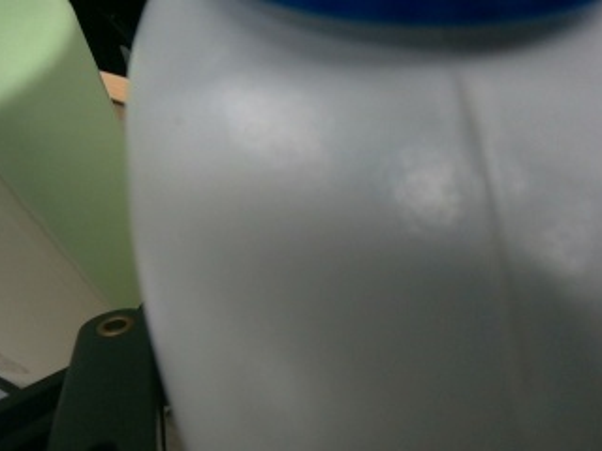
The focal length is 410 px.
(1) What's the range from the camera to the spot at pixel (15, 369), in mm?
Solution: Looks like 109 millimeters.
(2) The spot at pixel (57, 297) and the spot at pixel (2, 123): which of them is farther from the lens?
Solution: The spot at pixel (57, 297) is deeper.
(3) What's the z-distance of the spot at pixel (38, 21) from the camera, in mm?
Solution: It's 91 millimeters away.
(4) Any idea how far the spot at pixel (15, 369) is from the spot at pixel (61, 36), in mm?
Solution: Around 87 millimeters.
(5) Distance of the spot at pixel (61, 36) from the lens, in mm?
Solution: Depth: 91 millimeters.
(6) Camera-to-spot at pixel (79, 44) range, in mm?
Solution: The depth is 98 millimeters.
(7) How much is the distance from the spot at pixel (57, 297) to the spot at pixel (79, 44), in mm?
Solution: I'd say 66 millimeters.
